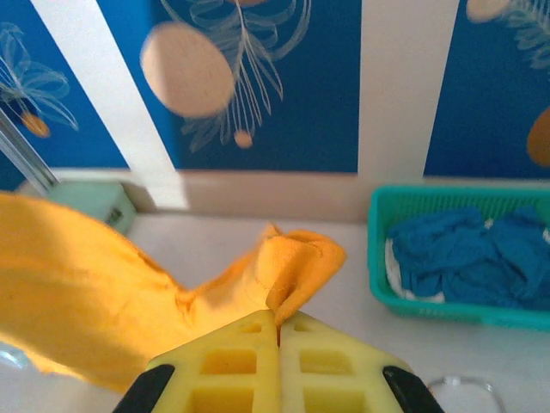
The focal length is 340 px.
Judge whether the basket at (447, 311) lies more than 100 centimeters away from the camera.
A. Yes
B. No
B. No
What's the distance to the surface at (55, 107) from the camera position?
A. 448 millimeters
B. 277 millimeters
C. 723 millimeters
C. 723 millimeters
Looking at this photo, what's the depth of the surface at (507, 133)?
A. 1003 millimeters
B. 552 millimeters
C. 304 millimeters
B. 552 millimeters
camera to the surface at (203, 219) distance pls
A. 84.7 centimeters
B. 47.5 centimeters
A. 84.7 centimeters
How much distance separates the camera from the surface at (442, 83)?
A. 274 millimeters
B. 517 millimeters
B. 517 millimeters
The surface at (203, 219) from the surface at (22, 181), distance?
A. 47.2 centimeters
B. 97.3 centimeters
A. 47.2 centimeters
